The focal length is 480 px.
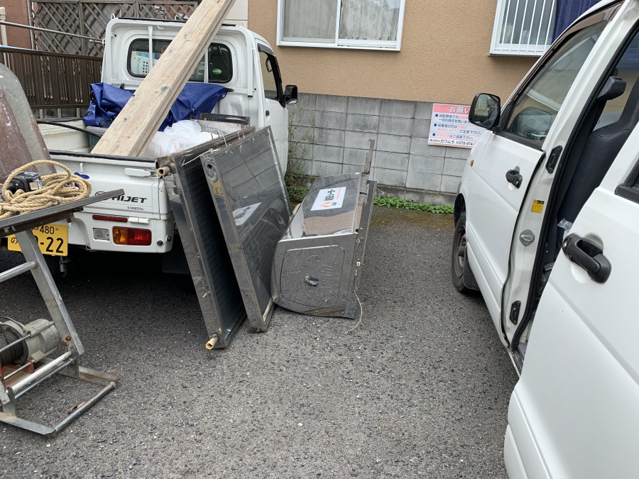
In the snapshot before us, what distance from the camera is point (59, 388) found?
2.56 meters

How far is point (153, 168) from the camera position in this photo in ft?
8.99

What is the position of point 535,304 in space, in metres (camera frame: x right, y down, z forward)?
(1.03, 0.31, 2.30)

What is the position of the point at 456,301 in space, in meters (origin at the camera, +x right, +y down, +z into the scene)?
(1.12, 0.51, 3.94)

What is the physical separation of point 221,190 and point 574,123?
186 centimetres

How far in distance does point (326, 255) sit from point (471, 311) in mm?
1351

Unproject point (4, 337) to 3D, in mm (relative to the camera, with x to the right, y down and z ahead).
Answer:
(-1592, 496, 2436)

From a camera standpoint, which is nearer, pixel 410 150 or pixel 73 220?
pixel 73 220

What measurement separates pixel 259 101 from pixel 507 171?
270 cm

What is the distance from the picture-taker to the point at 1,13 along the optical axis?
761 centimetres

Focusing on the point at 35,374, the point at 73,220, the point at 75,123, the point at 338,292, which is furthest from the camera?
the point at 75,123

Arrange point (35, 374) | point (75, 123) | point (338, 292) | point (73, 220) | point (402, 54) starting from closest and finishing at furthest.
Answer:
1. point (35, 374)
2. point (73, 220)
3. point (338, 292)
4. point (75, 123)
5. point (402, 54)

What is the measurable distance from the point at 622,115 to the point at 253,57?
3.36 metres

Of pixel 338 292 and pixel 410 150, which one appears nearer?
pixel 338 292

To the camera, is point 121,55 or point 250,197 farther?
point 121,55

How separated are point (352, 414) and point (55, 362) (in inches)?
59.4

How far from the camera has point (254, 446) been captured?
2.24 m

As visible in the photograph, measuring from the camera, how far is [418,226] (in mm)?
6023

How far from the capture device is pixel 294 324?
3.35 m

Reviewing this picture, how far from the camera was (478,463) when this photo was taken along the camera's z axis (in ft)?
7.23

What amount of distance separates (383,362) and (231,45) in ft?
11.1

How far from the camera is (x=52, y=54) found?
17.9ft

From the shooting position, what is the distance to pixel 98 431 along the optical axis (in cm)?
226
